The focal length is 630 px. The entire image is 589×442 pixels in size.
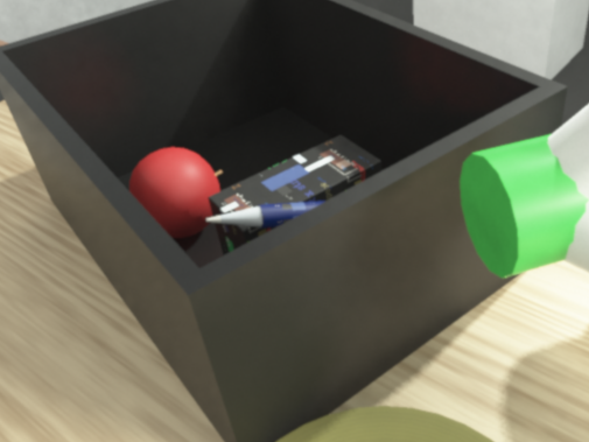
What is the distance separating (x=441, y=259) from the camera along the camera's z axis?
1.444 feet

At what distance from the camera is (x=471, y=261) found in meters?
0.467

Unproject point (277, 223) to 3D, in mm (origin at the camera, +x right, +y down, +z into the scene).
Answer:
(-13, 2, 488)

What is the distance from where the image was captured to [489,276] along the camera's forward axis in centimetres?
49.5

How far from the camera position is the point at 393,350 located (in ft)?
1.513

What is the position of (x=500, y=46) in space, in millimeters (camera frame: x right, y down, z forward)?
(847, -721, 2511)

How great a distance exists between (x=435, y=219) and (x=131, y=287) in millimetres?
229

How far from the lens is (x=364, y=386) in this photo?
1.513ft

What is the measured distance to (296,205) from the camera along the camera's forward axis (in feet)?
1.616

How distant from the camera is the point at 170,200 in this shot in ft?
1.847

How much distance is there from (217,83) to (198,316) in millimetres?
446

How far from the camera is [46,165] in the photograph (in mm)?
582

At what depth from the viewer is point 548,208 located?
12.07 inches

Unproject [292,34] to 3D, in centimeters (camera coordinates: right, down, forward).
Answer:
(-0.2, -20.6, 69.5)

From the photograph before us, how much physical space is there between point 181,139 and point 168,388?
0.331 m
